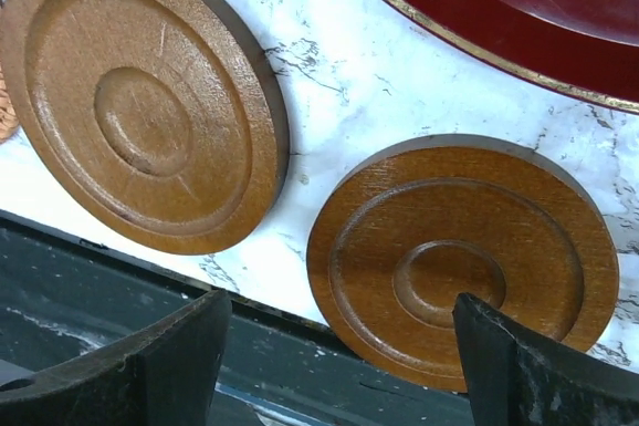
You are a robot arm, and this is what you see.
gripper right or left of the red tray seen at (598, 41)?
Left
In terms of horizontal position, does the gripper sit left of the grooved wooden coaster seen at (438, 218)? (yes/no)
Yes
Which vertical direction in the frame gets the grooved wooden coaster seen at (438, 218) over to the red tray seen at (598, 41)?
Up
